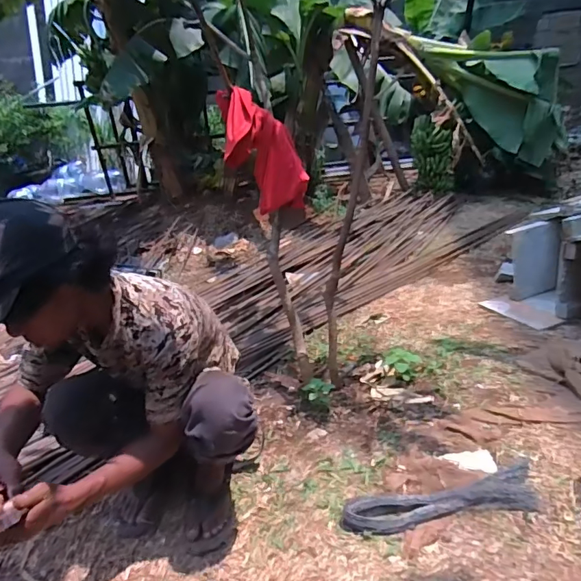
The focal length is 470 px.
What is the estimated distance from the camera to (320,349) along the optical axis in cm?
170.6

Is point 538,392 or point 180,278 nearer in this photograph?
point 538,392

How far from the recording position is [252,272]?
239.8 cm

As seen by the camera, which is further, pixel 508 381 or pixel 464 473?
pixel 508 381

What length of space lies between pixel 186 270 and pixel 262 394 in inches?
48.50

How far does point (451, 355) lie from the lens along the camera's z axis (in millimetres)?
1587

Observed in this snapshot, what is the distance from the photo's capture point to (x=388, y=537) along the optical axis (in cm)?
98.3

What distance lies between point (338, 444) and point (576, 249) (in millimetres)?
1056

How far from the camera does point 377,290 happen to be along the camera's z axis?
86.37 inches

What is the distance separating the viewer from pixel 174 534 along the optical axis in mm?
1028

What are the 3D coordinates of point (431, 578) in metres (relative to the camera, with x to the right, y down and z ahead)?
(0.267, 0.544, 0.896)

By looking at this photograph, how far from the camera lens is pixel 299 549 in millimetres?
983

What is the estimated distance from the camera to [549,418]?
124.0 cm

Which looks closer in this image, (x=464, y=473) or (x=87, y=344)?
(x=87, y=344)

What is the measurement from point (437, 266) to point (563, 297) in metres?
0.828

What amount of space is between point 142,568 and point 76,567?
13.9cm

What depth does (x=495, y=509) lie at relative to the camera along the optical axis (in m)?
1.006

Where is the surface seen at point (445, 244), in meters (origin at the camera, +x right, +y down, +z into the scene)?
(0.899, -0.268, 2.749)

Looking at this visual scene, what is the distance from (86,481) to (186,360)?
0.257m

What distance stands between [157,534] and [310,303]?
1.185 metres

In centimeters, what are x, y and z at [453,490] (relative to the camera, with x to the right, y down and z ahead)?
(35.8, 43.9, 103.9)

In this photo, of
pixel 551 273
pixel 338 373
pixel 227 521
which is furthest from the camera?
pixel 551 273

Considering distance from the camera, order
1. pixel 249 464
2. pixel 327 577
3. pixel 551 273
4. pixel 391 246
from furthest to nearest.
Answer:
1. pixel 391 246
2. pixel 551 273
3. pixel 249 464
4. pixel 327 577
